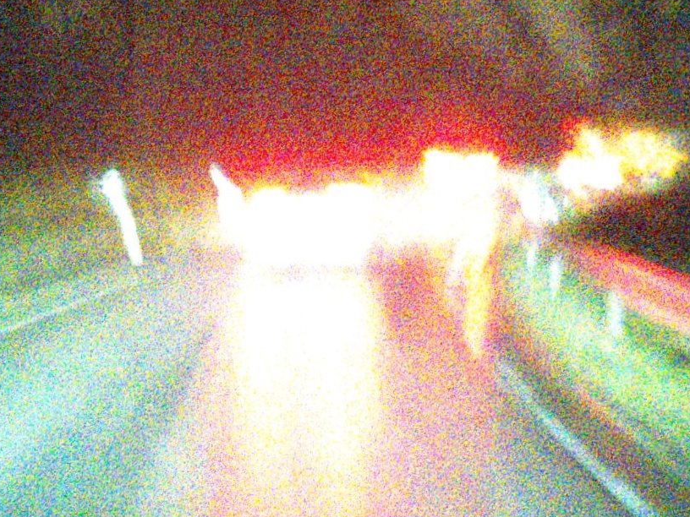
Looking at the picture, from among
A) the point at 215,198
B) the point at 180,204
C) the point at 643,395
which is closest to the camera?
the point at 643,395

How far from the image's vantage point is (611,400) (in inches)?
372

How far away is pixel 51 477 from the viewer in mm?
6581

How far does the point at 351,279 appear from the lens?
60.3 feet

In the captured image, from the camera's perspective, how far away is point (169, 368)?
9.99 meters

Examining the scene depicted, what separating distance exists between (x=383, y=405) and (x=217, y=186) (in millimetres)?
26296

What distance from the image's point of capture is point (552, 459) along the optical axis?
7514 mm

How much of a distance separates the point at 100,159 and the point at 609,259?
1737cm

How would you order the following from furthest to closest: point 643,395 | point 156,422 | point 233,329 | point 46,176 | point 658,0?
point 658,0
point 46,176
point 233,329
point 643,395
point 156,422

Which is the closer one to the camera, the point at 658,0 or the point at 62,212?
the point at 62,212

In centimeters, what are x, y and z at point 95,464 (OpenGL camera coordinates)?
(-127, -100, -694)

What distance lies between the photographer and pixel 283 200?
18527mm

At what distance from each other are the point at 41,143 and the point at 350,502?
26.9 metres

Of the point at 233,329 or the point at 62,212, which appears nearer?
the point at 233,329

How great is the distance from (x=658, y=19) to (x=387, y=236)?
27.4 meters

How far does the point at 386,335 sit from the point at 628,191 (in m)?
32.1

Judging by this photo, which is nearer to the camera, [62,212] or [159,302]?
[159,302]

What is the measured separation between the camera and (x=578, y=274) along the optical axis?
1754cm

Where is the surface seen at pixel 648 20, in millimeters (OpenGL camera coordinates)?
(9462, 7134, -43655)

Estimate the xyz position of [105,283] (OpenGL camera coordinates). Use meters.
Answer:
(-2.87, -0.29, -16.23)

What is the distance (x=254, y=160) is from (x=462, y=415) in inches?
1476

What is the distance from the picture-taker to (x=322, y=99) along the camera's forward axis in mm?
53797

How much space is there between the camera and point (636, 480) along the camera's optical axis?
7.10 meters
